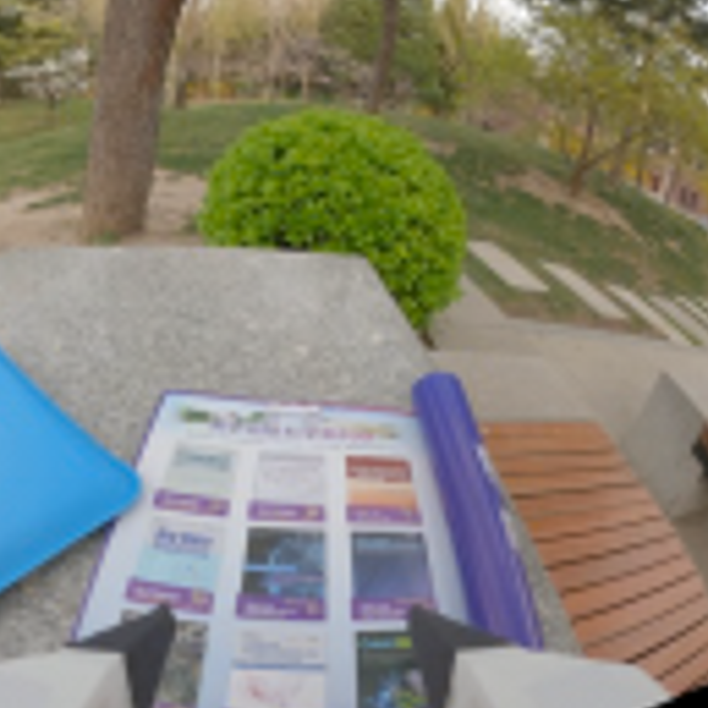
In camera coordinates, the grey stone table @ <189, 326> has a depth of 0.47 m.
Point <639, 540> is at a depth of 0.77 m.
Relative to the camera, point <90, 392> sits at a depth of 0.35 m.
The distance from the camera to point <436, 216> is 1.62 m.
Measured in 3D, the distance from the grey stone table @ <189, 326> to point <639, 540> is 0.89 m.
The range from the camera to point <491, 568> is 0.23 m.
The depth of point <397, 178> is 1.53 m.
